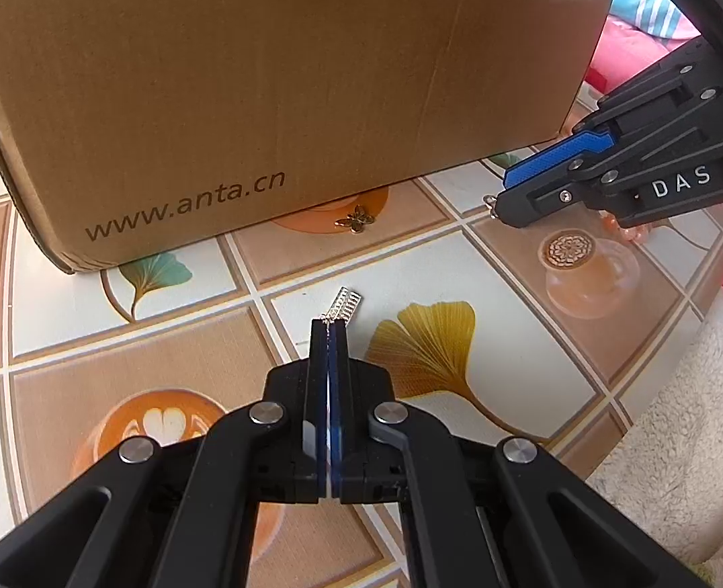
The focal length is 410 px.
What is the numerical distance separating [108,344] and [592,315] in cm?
18.9

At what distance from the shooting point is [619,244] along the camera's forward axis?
0.193 m

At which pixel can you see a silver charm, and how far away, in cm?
[347,305], 14.7 cm

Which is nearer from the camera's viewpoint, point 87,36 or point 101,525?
point 101,525

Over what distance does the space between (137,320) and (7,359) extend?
0.180 ft

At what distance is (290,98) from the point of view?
4.82 inches

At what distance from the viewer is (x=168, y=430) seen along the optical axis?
4.29 inches

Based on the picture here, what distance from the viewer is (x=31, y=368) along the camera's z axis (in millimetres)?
107

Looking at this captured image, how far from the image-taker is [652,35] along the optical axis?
0.475 meters

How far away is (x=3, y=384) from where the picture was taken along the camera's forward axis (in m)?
0.100

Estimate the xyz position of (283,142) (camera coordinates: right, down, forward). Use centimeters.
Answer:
(-2.7, -5.3, 13.6)

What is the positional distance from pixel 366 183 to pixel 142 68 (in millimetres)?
111

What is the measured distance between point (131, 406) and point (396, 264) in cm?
11.0

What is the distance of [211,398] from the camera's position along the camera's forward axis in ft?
0.388

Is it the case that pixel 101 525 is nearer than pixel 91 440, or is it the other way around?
pixel 101 525

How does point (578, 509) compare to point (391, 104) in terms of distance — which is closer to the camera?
point (578, 509)

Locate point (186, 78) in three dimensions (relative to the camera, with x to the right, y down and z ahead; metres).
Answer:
(-0.049, -0.060, 0.097)

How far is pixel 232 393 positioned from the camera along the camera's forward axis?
0.395ft
